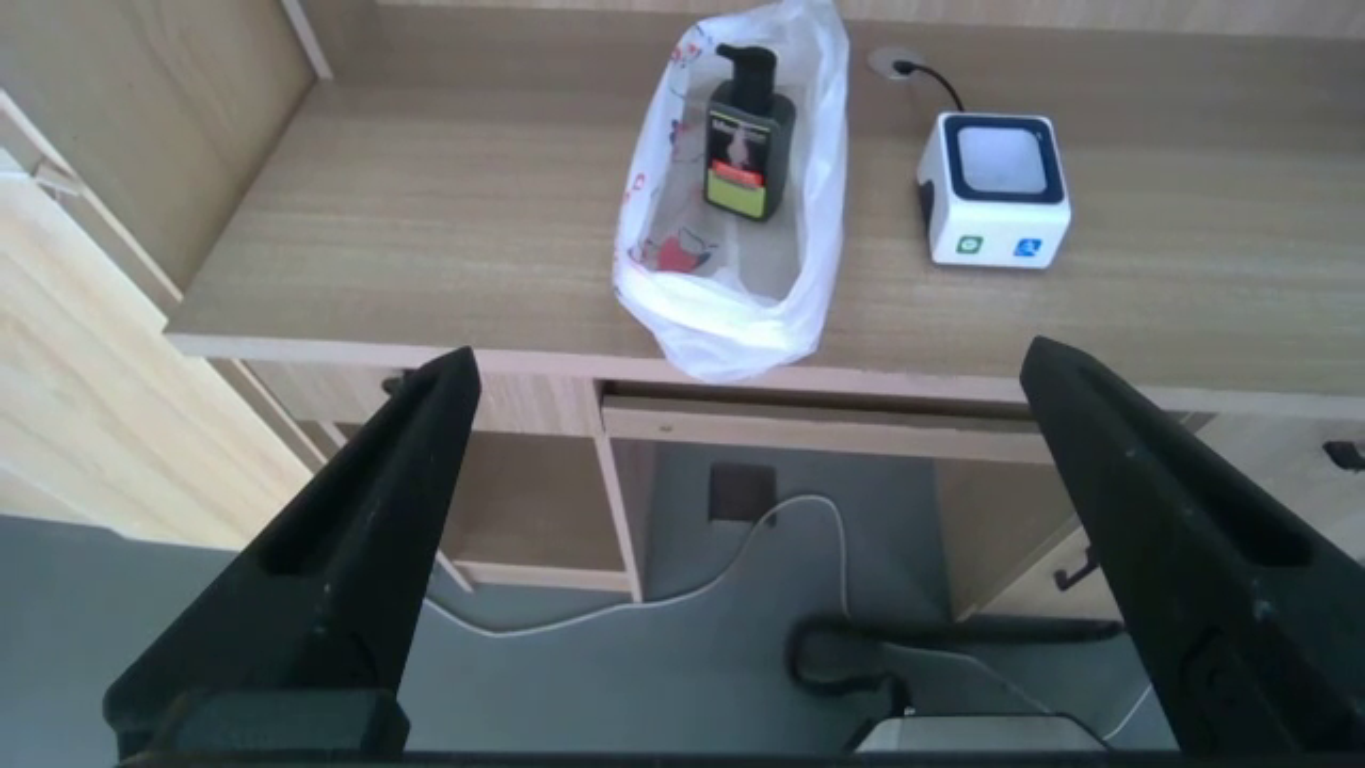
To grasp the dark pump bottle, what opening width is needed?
6.1 centimetres

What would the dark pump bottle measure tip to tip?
13.0 centimetres

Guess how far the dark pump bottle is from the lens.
51.8 centimetres

